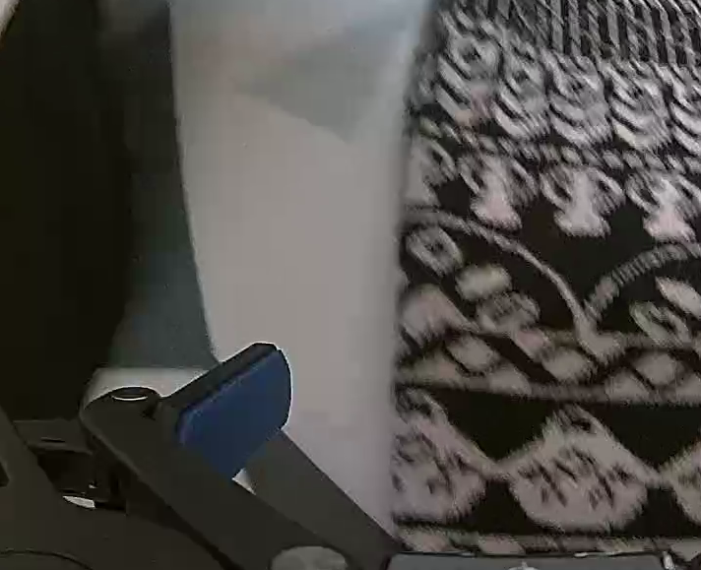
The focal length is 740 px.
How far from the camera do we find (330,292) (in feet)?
0.639

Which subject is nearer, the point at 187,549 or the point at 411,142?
the point at 187,549

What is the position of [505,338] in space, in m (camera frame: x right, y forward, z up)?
(0.038, 0.180, -0.013)

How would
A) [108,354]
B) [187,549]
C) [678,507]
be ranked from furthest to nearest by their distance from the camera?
[108,354] → [678,507] → [187,549]

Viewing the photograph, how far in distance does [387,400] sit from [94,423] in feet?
0.321

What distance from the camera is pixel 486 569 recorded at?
0.212 feet

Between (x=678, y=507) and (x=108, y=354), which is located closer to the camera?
(x=678, y=507)

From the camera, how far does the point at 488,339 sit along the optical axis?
0.181 meters

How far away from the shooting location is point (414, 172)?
199 millimetres

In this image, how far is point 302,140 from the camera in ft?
0.689

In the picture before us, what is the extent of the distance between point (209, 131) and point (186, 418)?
0.132 m

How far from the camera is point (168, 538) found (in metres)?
0.070

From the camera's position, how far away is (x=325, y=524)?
17.0cm

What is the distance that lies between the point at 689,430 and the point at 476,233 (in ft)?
0.246

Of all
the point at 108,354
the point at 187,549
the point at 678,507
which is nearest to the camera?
the point at 187,549

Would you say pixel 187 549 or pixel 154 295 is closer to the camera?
pixel 187 549

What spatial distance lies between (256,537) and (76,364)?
0.461 feet

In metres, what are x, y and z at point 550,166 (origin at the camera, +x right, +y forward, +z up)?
(0.054, 0.193, 0.032)

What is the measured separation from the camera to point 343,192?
0.203m

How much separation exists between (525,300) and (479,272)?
14 mm

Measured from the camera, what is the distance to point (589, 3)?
0.208 metres

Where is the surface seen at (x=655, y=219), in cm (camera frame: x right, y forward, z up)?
(8.0, 18.2, 1.7)

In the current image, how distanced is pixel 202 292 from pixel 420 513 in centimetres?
8.2
